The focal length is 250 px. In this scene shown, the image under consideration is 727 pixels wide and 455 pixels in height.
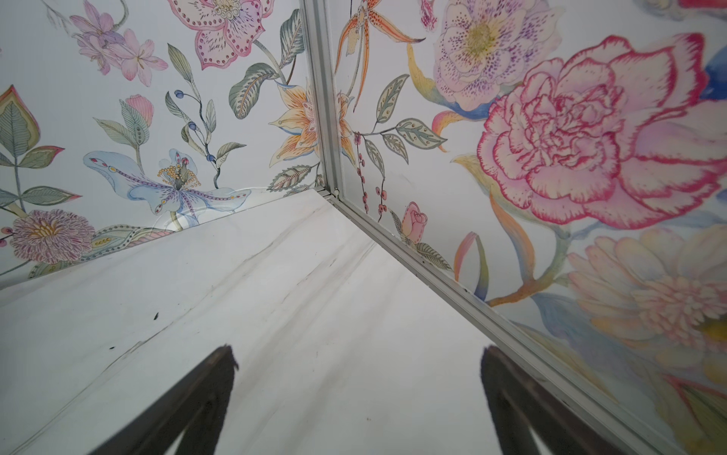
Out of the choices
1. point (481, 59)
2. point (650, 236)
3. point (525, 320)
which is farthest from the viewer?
point (525, 320)

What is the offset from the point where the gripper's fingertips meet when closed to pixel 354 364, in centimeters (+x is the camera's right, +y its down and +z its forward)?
(0.1, 7.1, 12.8)

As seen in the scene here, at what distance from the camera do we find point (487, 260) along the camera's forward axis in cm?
30.2

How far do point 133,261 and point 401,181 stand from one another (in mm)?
416

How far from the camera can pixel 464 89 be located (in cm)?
26.5

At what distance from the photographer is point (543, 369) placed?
0.250 meters

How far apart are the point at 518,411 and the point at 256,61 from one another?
0.533m

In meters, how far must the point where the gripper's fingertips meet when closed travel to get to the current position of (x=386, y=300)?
0.190

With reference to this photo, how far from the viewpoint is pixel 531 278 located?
10.26 inches

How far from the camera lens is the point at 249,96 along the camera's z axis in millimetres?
465

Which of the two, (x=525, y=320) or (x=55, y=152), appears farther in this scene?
(x=55, y=152)

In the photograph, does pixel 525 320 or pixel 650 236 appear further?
pixel 525 320

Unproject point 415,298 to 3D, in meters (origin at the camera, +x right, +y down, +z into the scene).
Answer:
(0.067, 0.083, 0.277)

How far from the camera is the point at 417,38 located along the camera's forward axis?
0.974 ft

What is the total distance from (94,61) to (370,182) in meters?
0.438

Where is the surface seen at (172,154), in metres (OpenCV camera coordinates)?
(-0.316, -0.100, 0.442)

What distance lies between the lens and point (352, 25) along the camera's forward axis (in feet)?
1.286

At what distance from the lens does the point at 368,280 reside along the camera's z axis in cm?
30.6

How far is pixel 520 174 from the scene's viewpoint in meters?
0.241

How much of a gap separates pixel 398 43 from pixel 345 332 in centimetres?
32.7

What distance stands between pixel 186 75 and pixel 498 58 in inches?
17.61

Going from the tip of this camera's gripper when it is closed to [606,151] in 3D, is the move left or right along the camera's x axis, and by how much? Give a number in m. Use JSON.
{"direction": "right", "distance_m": 0.185}

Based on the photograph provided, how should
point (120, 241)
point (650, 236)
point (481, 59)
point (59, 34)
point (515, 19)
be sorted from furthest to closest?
1. point (120, 241)
2. point (59, 34)
3. point (481, 59)
4. point (515, 19)
5. point (650, 236)

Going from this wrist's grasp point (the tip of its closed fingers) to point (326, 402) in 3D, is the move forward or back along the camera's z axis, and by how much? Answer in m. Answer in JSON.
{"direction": "forward", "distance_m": 0.105}

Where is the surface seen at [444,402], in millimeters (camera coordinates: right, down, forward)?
(69, 132, 193)

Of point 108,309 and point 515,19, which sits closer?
point 515,19

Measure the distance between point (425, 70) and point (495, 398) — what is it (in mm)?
308
